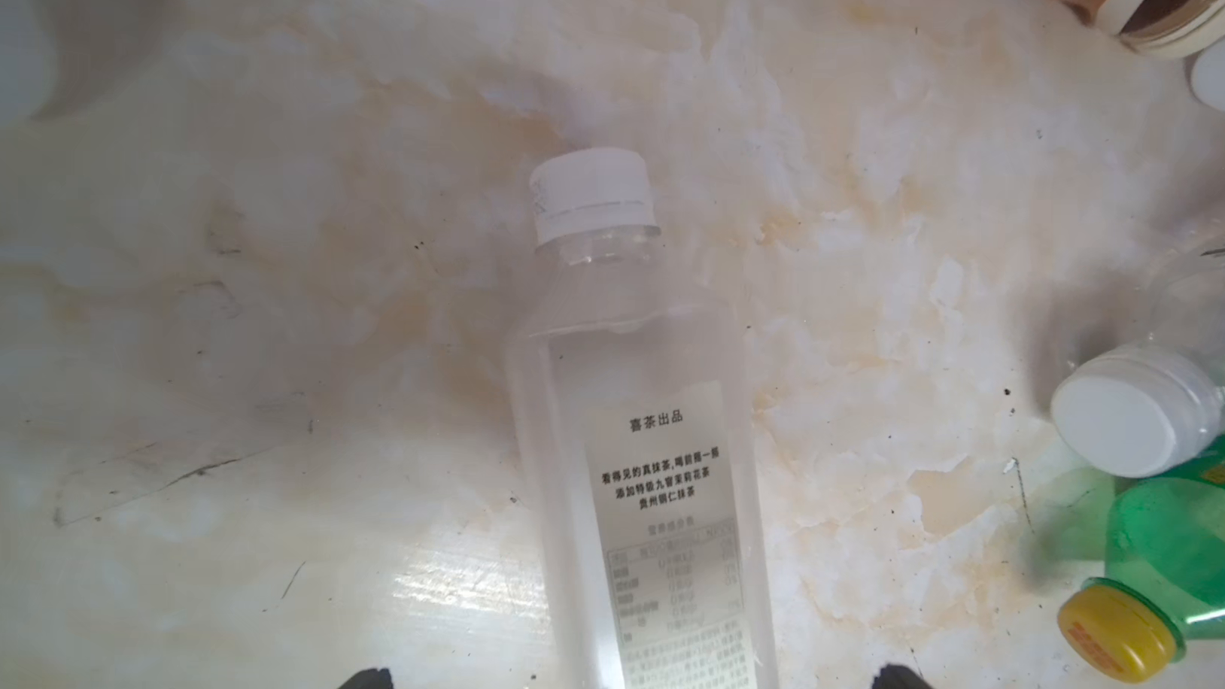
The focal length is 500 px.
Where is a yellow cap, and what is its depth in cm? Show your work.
Location: (1109, 623)
Endpoints: (1090, 662), (1143, 604)
Apparent size = sqrt((1143 - 1090)^2 + (662 - 604)^2) = 79 px
Physical size: about 2.8 cm
Distance from the camera = focal length * physical size / apparent size = 500 * 2.8 / 79 = 17.7 cm
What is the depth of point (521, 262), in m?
0.155
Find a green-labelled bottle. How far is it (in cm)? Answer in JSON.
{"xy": [1224, 535], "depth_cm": 18.5}
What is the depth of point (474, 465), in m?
0.160
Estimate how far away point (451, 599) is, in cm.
16.4
